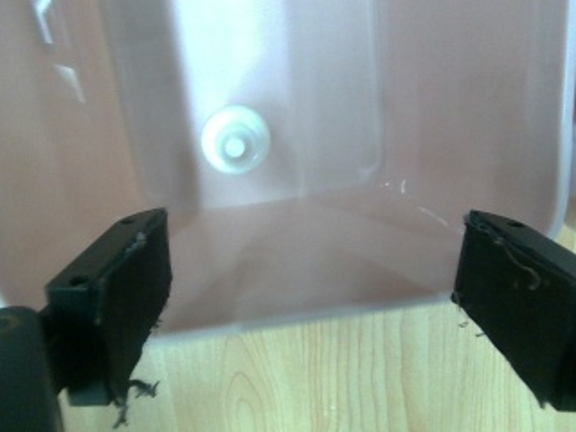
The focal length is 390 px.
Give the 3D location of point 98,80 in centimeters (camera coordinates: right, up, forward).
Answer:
(-9.8, 7.0, 19.8)

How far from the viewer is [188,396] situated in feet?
0.858

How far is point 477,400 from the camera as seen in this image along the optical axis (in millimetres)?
290

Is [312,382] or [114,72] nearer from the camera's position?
[114,72]

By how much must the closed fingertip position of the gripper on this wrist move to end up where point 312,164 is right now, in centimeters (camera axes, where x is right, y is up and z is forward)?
(0.9, 3.6, 11.3)

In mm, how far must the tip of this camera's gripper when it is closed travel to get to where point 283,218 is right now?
102

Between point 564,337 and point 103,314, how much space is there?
0.079 m

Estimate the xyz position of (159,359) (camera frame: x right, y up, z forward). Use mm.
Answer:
(-84, -93, 251)

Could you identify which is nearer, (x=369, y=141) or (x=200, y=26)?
(x=200, y=26)

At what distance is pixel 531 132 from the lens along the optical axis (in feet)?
0.390

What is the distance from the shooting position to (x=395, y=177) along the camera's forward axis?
22.7cm

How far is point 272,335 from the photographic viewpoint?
10.08 inches

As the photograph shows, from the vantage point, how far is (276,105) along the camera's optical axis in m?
0.215

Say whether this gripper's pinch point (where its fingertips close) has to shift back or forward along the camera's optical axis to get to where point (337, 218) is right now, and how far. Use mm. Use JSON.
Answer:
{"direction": "forward", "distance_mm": 93}

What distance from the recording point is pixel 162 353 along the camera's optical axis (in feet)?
0.821

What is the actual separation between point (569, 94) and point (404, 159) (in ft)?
0.375

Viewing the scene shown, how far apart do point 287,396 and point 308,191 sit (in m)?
0.146

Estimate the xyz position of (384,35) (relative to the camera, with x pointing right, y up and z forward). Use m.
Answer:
(0.051, 0.097, 0.210)

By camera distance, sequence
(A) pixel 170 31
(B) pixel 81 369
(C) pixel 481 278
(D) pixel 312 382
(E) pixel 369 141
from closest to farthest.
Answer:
(B) pixel 81 369
(C) pixel 481 278
(A) pixel 170 31
(E) pixel 369 141
(D) pixel 312 382

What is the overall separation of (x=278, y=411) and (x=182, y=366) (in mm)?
75

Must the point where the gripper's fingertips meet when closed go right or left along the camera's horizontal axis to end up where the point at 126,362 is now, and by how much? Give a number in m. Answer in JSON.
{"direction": "left", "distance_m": 0.036}

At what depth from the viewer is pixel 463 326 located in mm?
270

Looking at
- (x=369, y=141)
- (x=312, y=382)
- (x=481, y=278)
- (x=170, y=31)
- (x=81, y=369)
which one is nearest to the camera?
(x=81, y=369)

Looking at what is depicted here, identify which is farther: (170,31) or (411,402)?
(411,402)

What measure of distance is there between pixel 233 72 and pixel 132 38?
0.177 ft

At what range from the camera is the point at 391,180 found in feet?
0.747
